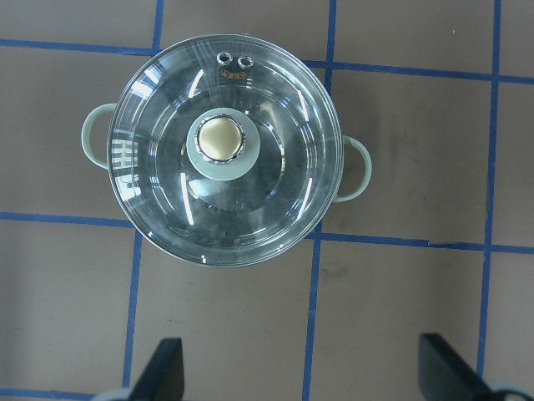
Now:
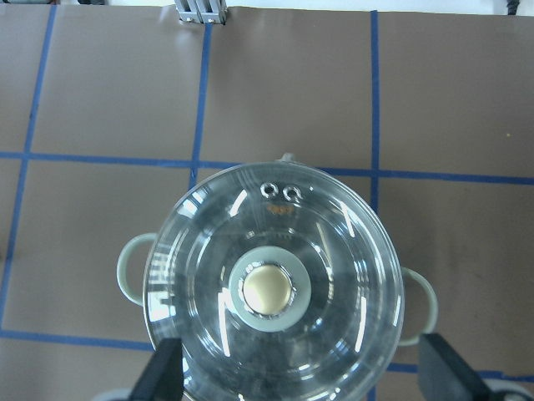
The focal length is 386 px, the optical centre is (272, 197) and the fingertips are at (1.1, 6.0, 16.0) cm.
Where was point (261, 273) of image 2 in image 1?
[215, 123]
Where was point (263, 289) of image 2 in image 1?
[216, 137]
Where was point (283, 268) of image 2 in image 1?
[234, 121]
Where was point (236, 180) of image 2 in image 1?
[193, 53]
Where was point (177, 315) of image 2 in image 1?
[138, 174]
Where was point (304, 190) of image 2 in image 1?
[258, 61]
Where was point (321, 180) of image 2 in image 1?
[274, 53]
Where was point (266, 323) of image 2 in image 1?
[220, 170]
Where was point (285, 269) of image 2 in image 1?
[237, 123]
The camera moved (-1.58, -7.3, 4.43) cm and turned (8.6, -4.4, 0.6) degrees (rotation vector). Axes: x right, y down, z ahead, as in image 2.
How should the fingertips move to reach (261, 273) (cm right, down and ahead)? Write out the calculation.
Same point in image 1: (215, 123)
Lens distortion: small
Without the rotation = (215, 123) rotated by (-8.6, 4.4, -0.6) degrees = (245, 183)
Disparity in y = 183 - 273 = -90 px
Pixels from centre = 183 - 197 = -14 px
Depth = (focal length * move down - pixels from centre * move ahead) / disparity = (386 * (-7.3) - (-14) * 4.43) / (-90) = (-2817.8 - (-62.02)) / (-90) = -2755.78 / (-90) = 30.6 cm
Right of the camera = (x - centre x) * depth / focal length = (261 - 272) * 30.6 / 386 = -0.9 cm
Down from the camera = (y - centre y) * depth / focal length = (273 - 197) * 30.6 / 386 = 6.0 cm
From the fingertips = (right, down, depth) - fingertips = (-0.9, 6.0, 30.6) - (1.1, 6.0, 16.0) = (-2.0, 0.0, 14.6) cm
Would the fingertips close on that exact spot? no
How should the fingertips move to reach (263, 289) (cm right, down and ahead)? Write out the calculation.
Same point in image 1: (216, 137)
Lens distortion: small
Without the rotation = (216, 137) rotated by (-8.6, 4.4, -0.6) degrees = (246, 196)
Disparity in y = 196 - 289 = -93 px
Pixels from centre = 196 - 197 = -1 px
Depth = (focal length * move down - pixels from centre * move ahead) / disparity = (386 * (-7.3) - (-1) * 4.43) / (-93) = (-2817.8 - (-4.43)) / (-93) = -2813.37 / (-93) = 30.3 cm
Right of the camera = (x - centre x) * depth / focal length = (263 - 272) * 30.3 / 386 = -0.7 cm
Down from the camera = (y - centre y) * depth / focal length = (289 - 197) * 30.3 / 386 = 7.2 cm
From the fingertips = (right, down, depth) - fingertips = (-0.7, 7.2, 30.3) - (1.1, 6.0, 16.0) = (-1.8, 1.2, 14.3) cm
Would the fingertips close on that exact spot? no
